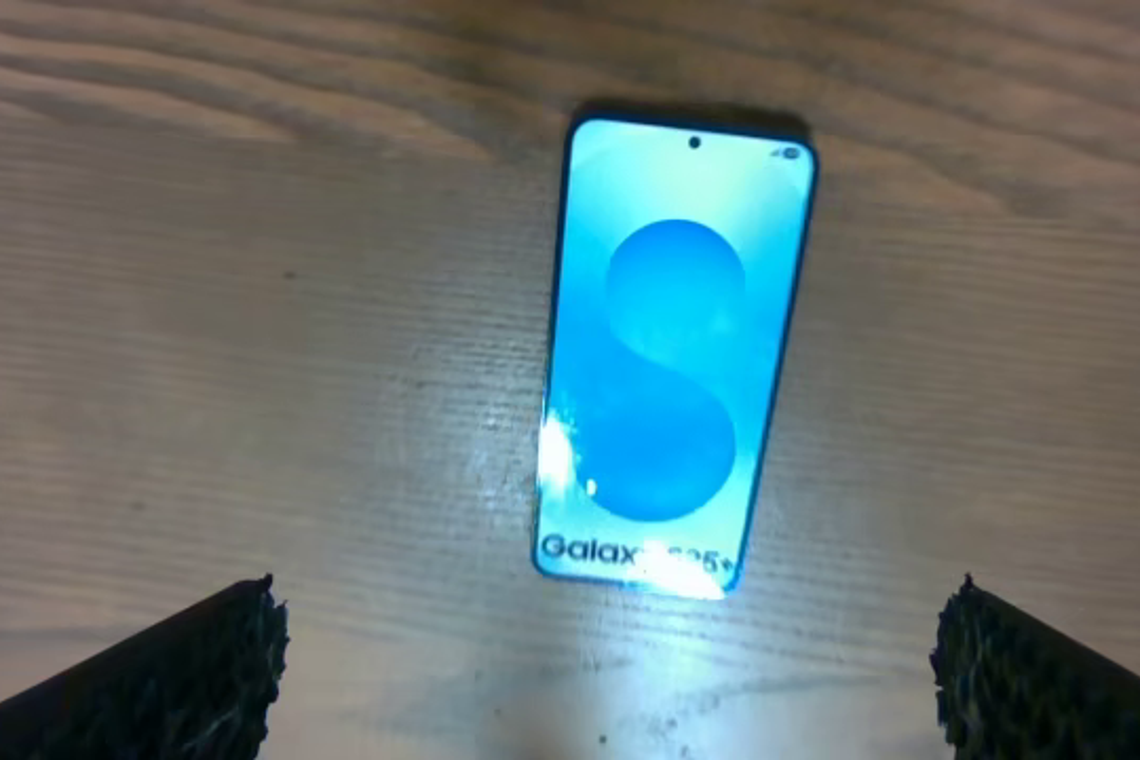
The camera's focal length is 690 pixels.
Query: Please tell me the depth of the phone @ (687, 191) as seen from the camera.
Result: About 20.4 cm.
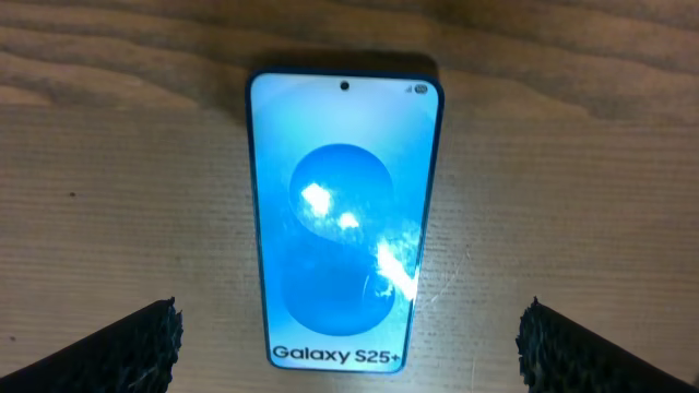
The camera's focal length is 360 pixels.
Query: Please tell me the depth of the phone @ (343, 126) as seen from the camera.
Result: About 13.8 cm.
